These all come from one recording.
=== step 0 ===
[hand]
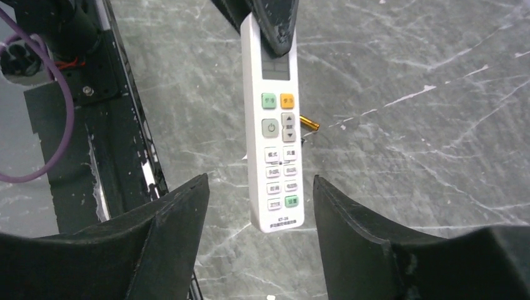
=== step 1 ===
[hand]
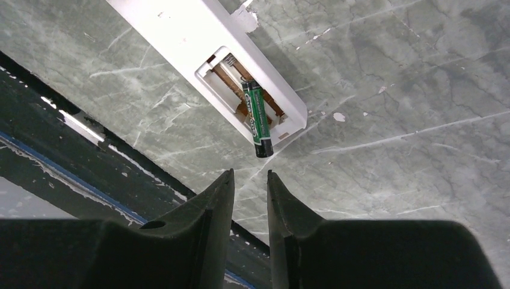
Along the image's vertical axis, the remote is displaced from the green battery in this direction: up.
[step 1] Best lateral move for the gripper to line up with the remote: left.
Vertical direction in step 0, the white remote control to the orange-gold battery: down.
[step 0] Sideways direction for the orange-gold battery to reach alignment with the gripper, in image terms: left.
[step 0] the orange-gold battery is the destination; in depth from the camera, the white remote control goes farther
